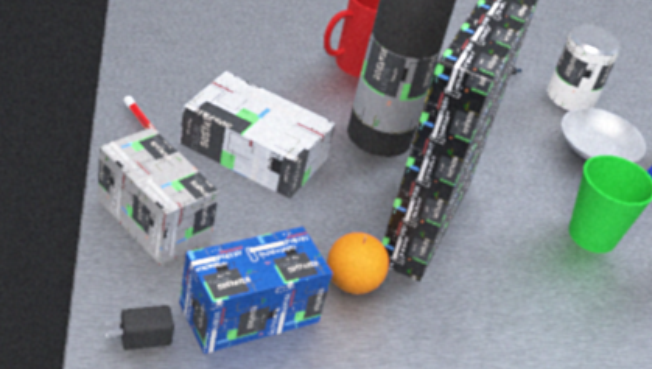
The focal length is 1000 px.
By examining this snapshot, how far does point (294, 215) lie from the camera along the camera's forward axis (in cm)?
117.8

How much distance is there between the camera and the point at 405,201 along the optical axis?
1.074m

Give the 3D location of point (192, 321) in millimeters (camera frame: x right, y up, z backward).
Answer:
(-135, -138, -1019)

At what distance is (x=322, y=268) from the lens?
101.3cm

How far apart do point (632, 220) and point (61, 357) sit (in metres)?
1.215

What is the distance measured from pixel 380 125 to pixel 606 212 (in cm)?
29.5

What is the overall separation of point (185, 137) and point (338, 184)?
19.4 centimetres

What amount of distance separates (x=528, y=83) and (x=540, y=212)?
28.8 cm

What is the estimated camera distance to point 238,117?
1.200m

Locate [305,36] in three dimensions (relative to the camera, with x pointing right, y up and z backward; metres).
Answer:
(-0.030, 0.216, -1.463)

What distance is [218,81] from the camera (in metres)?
1.245

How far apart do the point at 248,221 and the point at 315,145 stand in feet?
0.400

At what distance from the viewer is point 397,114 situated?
1.244 metres

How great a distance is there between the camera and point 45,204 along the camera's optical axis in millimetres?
2267

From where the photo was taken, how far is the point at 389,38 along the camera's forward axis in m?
1.180

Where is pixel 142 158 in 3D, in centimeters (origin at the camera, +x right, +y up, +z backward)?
(-19.7, 2.9, -108.7)

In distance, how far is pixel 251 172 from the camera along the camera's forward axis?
1.203 metres
